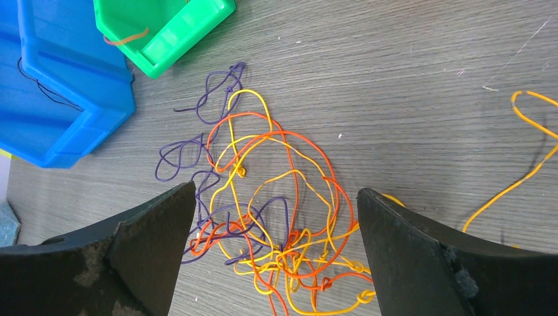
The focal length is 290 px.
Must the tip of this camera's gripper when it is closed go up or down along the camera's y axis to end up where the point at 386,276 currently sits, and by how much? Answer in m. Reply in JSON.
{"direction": "down", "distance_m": 0.028}

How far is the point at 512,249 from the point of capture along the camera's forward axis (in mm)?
70

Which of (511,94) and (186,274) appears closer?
(511,94)

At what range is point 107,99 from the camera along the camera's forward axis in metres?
0.326

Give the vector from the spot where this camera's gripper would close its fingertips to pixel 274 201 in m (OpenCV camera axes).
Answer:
(-0.003, 0.019, 0.092)

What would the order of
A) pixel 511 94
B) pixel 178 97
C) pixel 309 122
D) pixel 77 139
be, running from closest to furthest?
pixel 511 94
pixel 309 122
pixel 178 97
pixel 77 139

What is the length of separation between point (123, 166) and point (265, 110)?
0.749 feet

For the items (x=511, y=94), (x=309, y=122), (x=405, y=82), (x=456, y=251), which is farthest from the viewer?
(x=309, y=122)

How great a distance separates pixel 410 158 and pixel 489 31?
0.290ft

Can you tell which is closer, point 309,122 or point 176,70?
point 309,122

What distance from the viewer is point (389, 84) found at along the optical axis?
7.83 inches

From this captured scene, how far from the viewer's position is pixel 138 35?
0.966 ft

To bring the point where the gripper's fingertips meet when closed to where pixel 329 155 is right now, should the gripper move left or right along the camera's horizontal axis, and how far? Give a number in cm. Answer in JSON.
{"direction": "right", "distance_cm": 4.0}

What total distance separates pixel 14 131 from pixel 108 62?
0.487ft

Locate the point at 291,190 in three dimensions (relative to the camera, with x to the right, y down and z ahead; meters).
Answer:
(0.009, 0.026, 0.233)

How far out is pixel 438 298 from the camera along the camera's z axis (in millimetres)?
74

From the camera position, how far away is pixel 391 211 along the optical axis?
10.4cm

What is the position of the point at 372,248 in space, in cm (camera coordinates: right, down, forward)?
(4.0, 3.9, 12.4)

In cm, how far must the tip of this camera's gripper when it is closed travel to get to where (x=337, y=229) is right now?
8.3

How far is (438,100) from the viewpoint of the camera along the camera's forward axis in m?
0.182

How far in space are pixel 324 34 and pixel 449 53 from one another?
0.308ft

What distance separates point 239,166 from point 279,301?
0.385 feet

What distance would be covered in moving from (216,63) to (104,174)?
0.237 m

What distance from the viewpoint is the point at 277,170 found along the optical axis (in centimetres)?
24.2

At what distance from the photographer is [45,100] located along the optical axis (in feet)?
1.321

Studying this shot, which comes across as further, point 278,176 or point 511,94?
point 278,176

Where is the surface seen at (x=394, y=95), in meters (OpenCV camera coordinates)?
(0.079, -0.044, 0.197)
